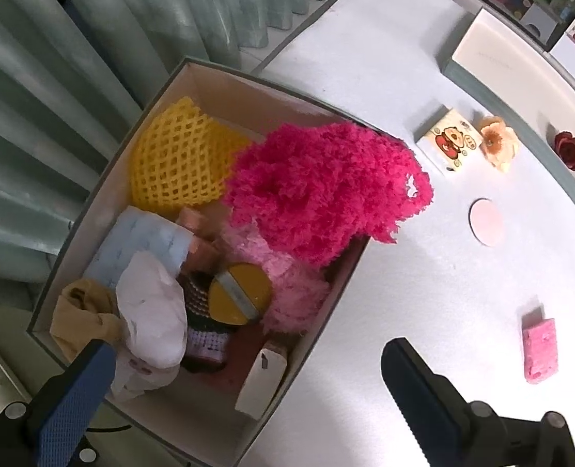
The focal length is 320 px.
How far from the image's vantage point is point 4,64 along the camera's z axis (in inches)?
11.99

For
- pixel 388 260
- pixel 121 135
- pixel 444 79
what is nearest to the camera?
pixel 388 260

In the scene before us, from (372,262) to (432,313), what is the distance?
0.275 ft

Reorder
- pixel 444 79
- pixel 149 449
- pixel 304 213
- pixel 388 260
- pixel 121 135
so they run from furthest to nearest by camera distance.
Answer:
1. pixel 121 135
2. pixel 149 449
3. pixel 444 79
4. pixel 388 260
5. pixel 304 213

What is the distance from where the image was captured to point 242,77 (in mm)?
234

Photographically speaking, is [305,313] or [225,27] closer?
[305,313]

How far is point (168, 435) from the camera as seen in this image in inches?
6.96

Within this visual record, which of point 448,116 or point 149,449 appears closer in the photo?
point 448,116

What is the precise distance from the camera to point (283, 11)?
35.43 inches

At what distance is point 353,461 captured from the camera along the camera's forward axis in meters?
0.261

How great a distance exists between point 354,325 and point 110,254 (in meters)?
0.224

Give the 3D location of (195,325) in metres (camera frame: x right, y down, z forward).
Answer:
(-0.064, 0.065, 0.214)

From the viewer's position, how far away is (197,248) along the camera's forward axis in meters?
0.231

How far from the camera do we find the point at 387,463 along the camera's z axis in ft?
0.855

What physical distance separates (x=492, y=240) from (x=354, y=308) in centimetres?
18.3

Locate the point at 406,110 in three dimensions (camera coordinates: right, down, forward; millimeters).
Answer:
(144, -145, 342)

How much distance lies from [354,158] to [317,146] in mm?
22

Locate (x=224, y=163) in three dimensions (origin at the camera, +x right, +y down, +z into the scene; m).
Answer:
(-0.049, -0.055, 0.245)

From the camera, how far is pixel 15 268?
0.655 metres

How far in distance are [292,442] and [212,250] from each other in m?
0.202

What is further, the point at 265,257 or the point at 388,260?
the point at 388,260

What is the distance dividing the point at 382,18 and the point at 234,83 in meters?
0.298

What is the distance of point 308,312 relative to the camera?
0.234 m
